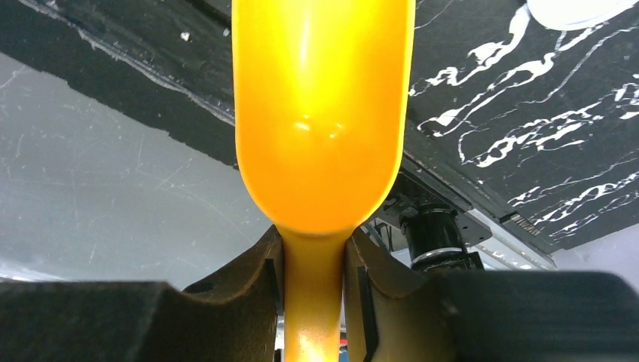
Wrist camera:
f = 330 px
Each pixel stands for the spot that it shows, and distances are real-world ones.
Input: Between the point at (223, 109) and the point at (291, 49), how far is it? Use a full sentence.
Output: Measured in 3D, the distance from the point at (291, 49) to the point at (223, 109) is 6.9 inches.
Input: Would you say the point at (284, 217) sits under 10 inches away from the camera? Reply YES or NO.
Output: YES
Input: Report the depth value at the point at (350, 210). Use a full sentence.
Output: The range from the camera to the point at (350, 210) is 4.7 inches.
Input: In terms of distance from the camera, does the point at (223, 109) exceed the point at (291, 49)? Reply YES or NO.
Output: YES
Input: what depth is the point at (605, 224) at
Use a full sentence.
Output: The z-distance from the camera to the point at (605, 224) is 16.9 inches.
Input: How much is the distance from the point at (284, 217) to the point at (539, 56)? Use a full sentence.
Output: The distance of the point at (284, 217) from the point at (539, 56) is about 9.9 inches.
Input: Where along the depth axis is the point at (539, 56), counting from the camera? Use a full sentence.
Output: From the viewpoint of this photo, the point at (539, 56) is 9.8 inches away.
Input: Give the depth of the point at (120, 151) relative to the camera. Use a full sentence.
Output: The range from the camera to the point at (120, 151) is 12.2 inches.
